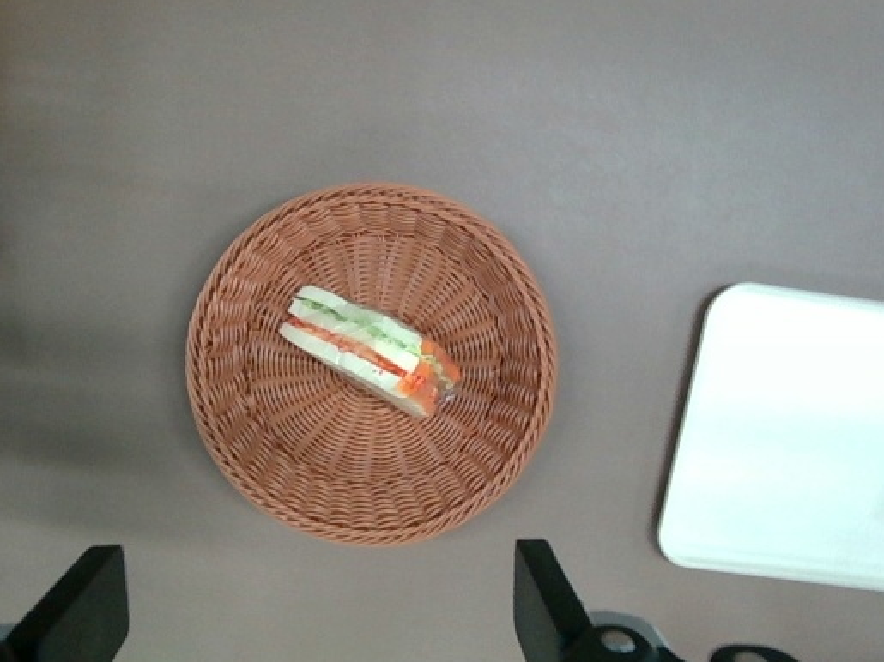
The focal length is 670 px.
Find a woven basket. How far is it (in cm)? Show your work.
Pixel: (342, 467)
Edges: (187, 364), (555, 364)
Span in pixels = 555 - 187 = 368 px
Real span ≈ 29.1 cm
Distance from the camera = focal length × real span / span in pixels = 670 × 29.1 / 368 = 53.0 cm
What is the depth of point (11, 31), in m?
0.527
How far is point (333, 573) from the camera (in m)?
0.613
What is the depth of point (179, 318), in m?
0.569
